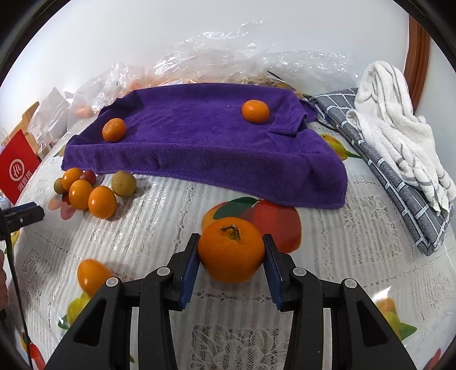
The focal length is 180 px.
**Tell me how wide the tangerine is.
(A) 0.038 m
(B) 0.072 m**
A

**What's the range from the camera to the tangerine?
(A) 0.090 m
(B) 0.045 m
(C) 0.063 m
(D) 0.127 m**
A

